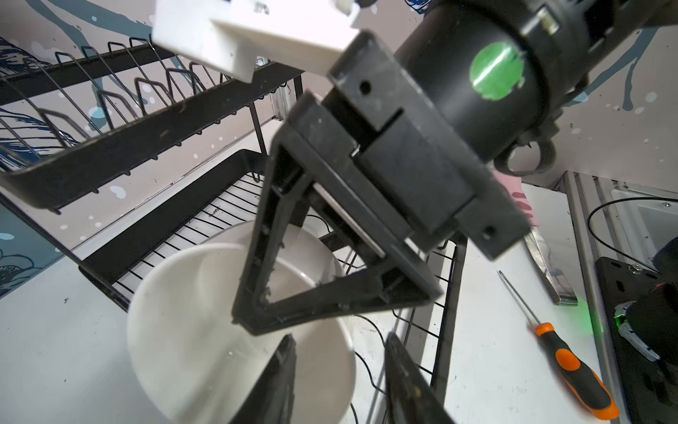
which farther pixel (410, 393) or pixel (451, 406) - pixel (451, 406)
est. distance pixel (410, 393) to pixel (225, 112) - 18 cm
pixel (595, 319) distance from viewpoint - 29 cm
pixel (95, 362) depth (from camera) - 27 cm
